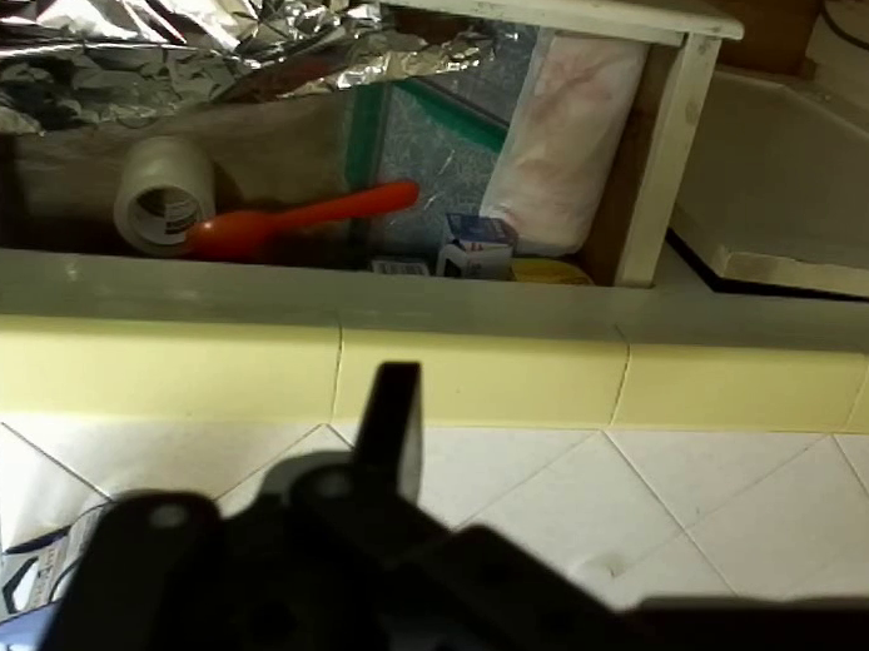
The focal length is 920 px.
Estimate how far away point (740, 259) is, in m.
0.62
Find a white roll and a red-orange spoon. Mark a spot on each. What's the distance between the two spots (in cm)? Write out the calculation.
White roll: at (164, 188), depth: about 54.6 cm
Red-orange spoon: at (231, 238), depth: about 56.3 cm
Offset in the image plane: about 4.5 cm
Depth offset = 56.3 - 54.6 = 1.7 cm
Straight-line distance = sqrt(offset in the image plane^2 + depth offset^2) = sqrt(4.5^2 + 1.7^2) = 4.8 cm
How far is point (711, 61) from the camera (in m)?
0.55
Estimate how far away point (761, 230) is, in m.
0.67
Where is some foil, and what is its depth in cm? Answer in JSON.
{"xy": [125, 44], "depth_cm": 51.5}
